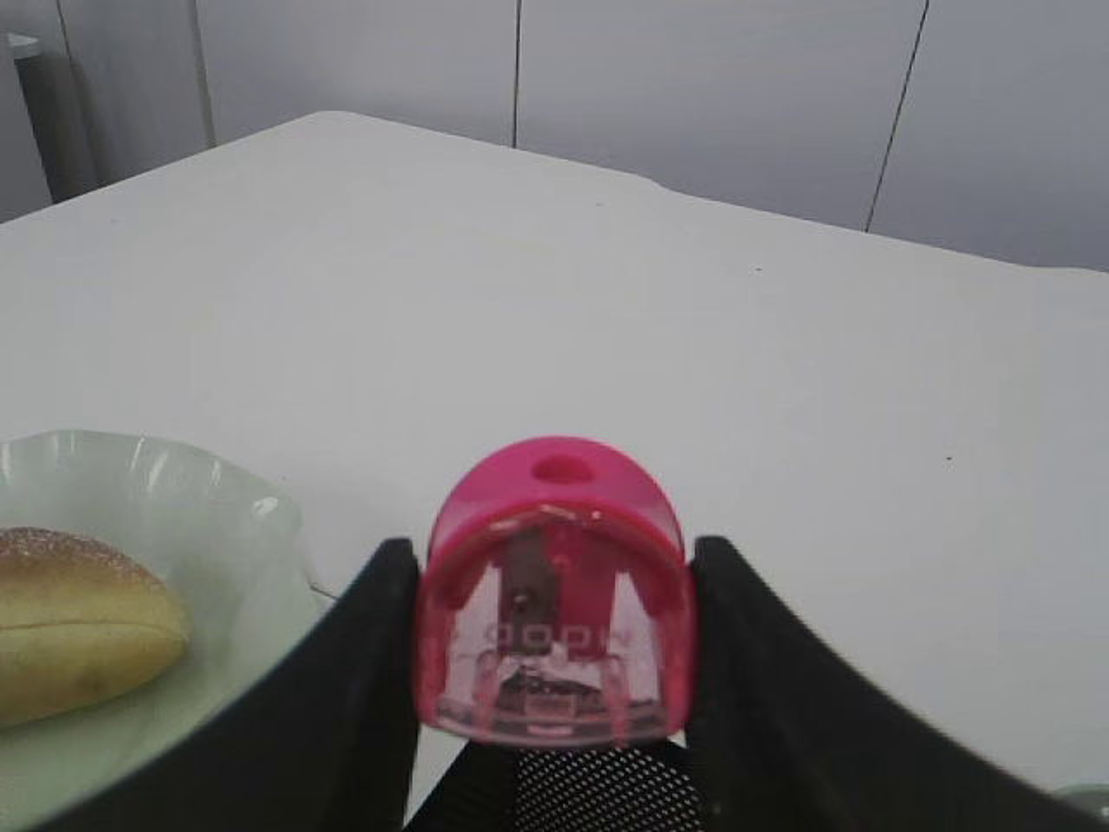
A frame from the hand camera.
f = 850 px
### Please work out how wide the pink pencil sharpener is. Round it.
I'd estimate 0.03 metres.

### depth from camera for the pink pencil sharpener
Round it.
Approximately 0.10 metres.

